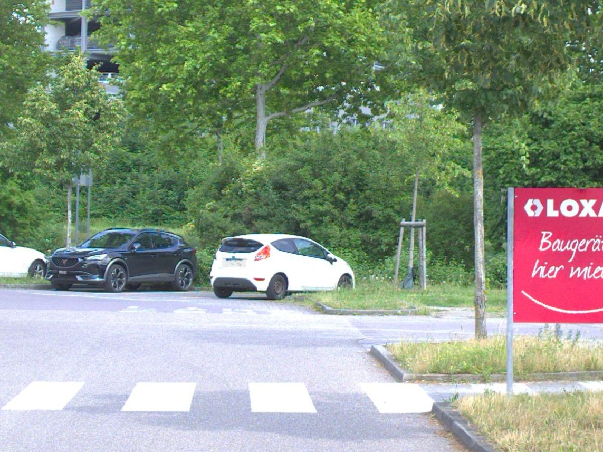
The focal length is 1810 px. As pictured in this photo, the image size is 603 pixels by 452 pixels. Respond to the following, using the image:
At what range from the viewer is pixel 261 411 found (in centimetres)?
1431

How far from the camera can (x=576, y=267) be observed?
13.4m

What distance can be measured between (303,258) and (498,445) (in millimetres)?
28055

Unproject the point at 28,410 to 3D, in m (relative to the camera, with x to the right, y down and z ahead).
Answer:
(-2.14, 1.43, 14.11)

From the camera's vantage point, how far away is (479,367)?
1672 centimetres

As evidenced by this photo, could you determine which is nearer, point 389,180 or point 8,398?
point 8,398

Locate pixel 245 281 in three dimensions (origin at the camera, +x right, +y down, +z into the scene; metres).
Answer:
(-1.22, 1.20, 39.49)

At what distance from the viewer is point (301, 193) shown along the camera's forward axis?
5051 centimetres

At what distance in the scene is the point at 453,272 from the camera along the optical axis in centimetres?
4196

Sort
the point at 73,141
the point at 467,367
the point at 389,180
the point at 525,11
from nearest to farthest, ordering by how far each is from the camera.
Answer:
the point at 525,11 < the point at 467,367 < the point at 73,141 < the point at 389,180

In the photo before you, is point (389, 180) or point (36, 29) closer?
point (389, 180)

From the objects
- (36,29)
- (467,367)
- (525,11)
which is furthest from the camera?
(36,29)

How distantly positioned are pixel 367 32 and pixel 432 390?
134ft

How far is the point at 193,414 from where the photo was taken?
1399 cm

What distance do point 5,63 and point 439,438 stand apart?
4733cm

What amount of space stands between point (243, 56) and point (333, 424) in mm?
47557

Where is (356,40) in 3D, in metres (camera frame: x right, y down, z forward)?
(1.71, -5.68, 55.85)

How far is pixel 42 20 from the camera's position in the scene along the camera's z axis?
6773 centimetres

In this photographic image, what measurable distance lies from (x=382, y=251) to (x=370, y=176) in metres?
2.04

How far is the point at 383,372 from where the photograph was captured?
17910mm

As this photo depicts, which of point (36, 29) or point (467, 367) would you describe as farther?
point (36, 29)

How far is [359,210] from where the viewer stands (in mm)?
49315

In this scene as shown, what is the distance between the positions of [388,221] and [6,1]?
81.5 ft
